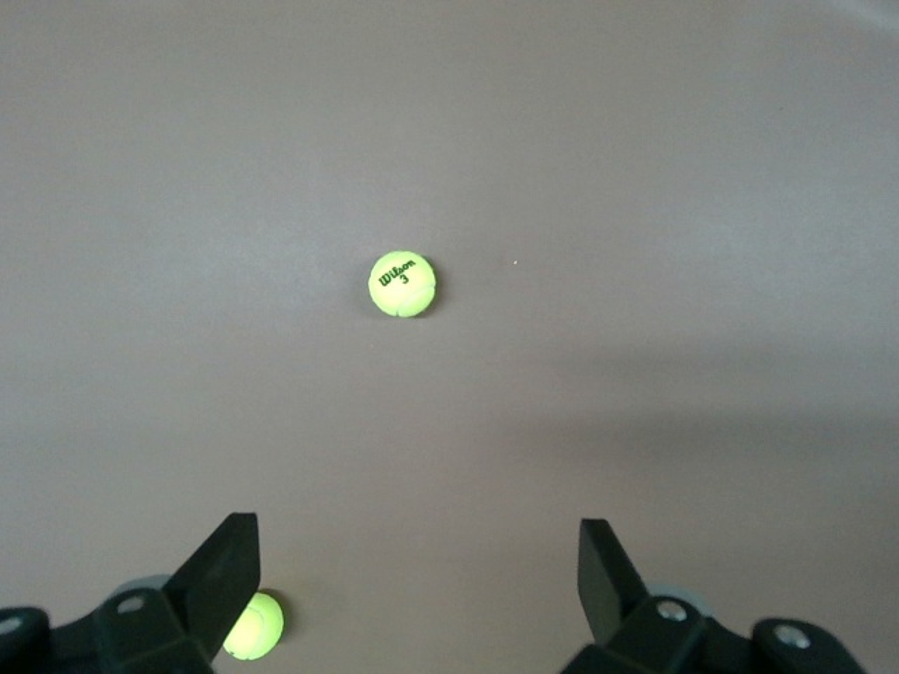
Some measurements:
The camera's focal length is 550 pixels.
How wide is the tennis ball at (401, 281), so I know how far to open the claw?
Around 67 millimetres across.
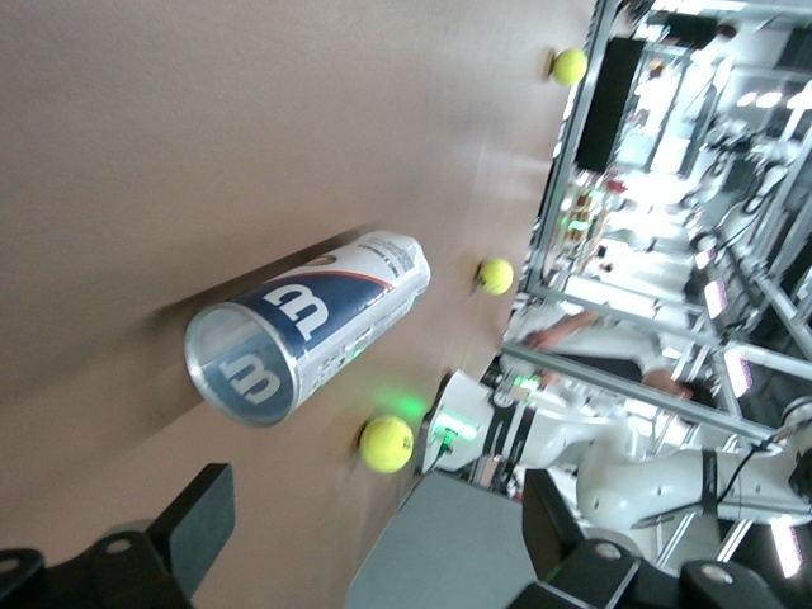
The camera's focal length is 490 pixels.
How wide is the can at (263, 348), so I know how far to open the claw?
Around 67 millimetres across.
